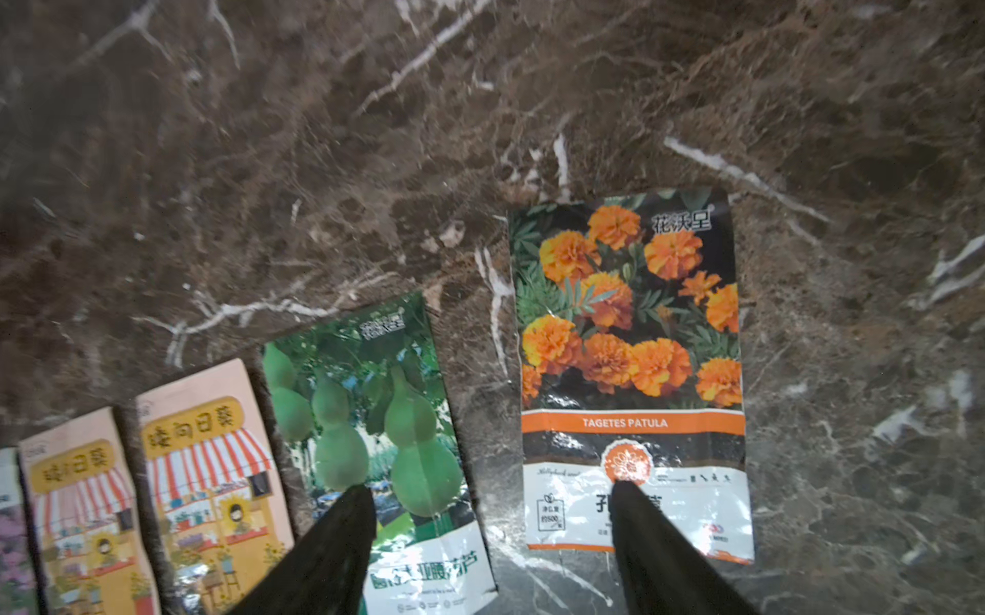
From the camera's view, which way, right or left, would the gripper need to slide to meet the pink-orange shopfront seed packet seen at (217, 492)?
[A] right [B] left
B
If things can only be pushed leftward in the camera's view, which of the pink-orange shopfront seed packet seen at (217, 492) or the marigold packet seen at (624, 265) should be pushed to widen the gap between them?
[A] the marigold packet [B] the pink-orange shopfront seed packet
B
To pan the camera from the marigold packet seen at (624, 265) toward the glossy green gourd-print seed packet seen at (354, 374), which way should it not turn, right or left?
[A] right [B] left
A
